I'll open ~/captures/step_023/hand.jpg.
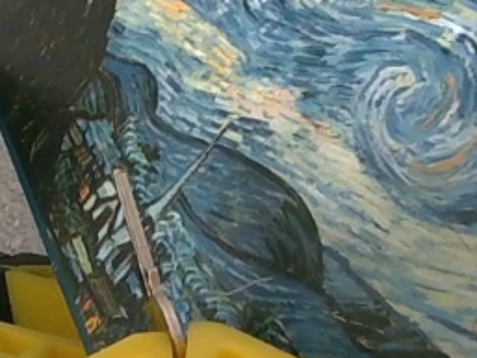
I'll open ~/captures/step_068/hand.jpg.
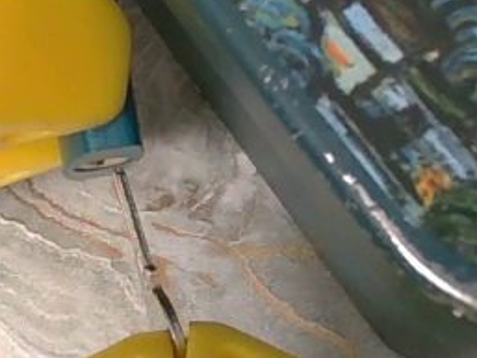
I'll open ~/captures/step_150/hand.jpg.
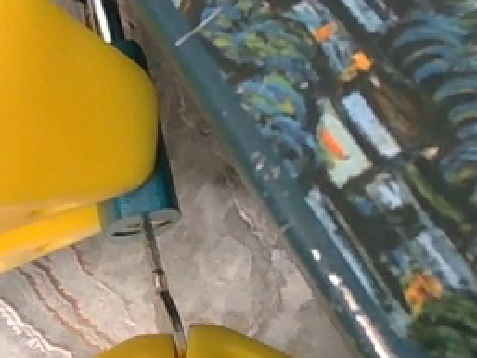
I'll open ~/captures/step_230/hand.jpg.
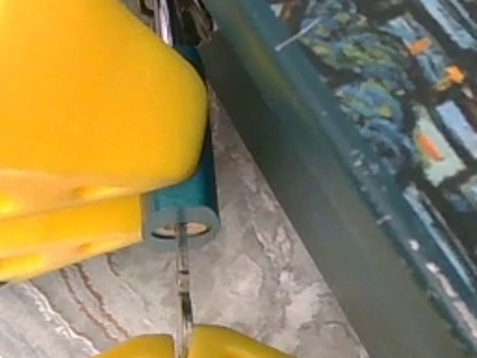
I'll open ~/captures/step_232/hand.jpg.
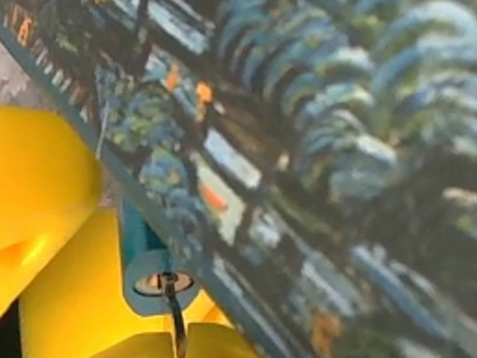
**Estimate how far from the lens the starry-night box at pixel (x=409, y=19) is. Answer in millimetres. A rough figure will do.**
43 mm.

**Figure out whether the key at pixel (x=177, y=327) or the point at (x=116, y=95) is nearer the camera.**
The point at (x=116, y=95).

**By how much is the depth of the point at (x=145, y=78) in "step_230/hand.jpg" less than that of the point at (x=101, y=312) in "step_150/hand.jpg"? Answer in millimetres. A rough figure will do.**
43 mm.

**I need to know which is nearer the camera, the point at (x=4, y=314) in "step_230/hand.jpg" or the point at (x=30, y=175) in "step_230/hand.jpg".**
The point at (x=30, y=175) in "step_230/hand.jpg".

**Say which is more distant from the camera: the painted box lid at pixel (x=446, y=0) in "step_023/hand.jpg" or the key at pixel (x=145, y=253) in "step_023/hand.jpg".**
The key.

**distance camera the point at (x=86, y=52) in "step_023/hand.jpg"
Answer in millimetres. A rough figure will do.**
142 mm.

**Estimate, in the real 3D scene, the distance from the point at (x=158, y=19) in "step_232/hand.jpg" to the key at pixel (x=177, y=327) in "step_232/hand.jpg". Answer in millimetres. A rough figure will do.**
42 mm.

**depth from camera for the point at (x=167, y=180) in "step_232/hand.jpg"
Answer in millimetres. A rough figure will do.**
61 mm.

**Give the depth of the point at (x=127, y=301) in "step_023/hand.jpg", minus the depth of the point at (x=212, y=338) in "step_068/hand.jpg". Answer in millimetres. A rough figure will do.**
29 mm.

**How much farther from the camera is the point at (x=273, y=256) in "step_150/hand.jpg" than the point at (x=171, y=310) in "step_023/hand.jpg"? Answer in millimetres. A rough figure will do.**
25 mm.

